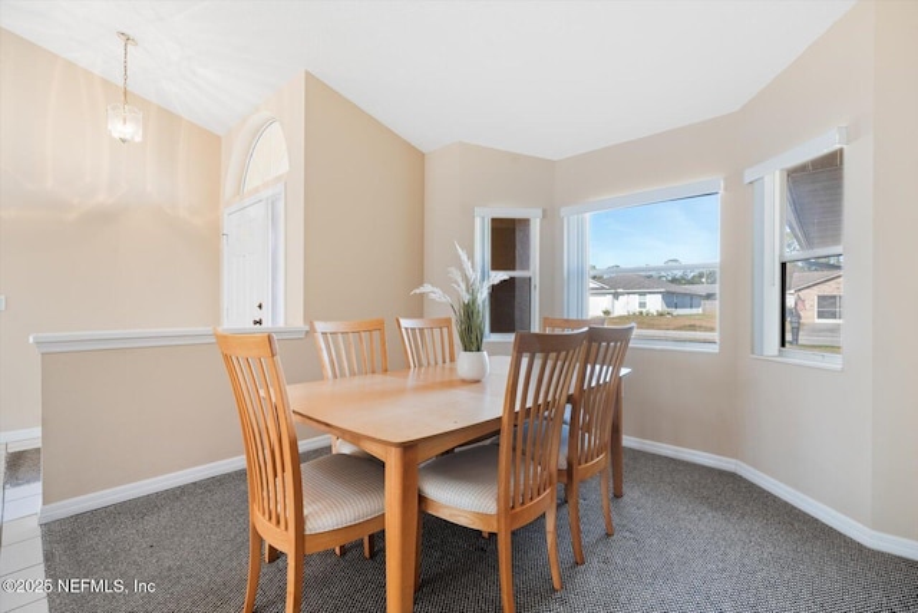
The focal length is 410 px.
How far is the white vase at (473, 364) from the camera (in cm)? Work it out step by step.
Edge pixels: (456, 366), (489, 366)
Real size ≈ 16.1 cm
Apparent size = 489 - 456 = 33 px
Distance from the camera = focal length × real size / apparent size = 410 × 16.1 / 33 = 200.0 cm
